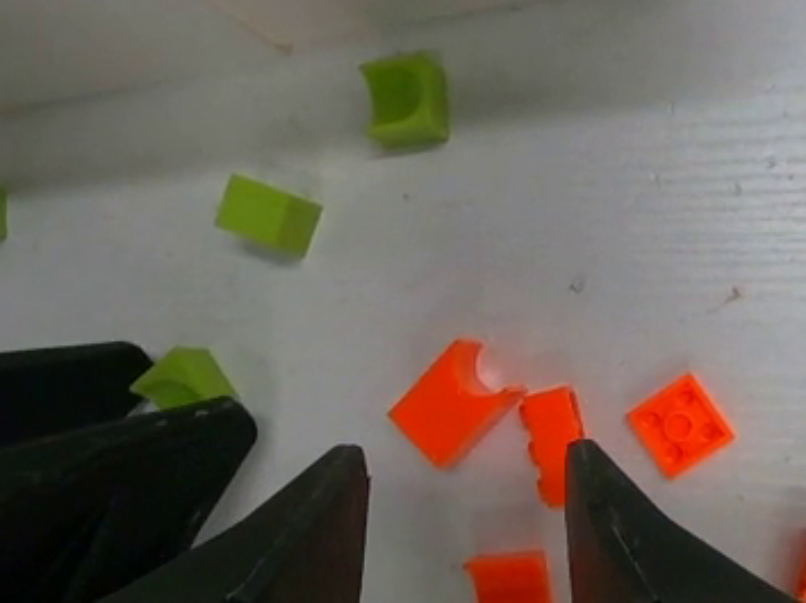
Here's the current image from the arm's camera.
> Scanning this photo from bottom to top, which do you reach first, the small orange-red plastic brick at x=681, y=428 or the lime-green brick at x=267, y=215?
the small orange-red plastic brick
> After mirroring the image left-to-right, on which side of the gripper, left or right, would the small orange-red plastic brick at x=681, y=428 sit?
left
> In standard image pixel coordinates, would the check x(the lime-green brick at x=267, y=215) > x(the green lego at x=408, y=87) pass?
no
> If the photo is revealed on screen with a downward wipe, which of the small orange-red plastic brick at x=681, y=428 or the lime-green brick at x=267, y=215 shows up first?
the lime-green brick
> If the gripper moved a little to the left in this view, would it get closer to the small orange-red plastic brick at x=681, y=428?
no
> Suppose the lens faces north horizontally: is the lime-green brick at x=267, y=215 more to the east or west of the image centre?
west
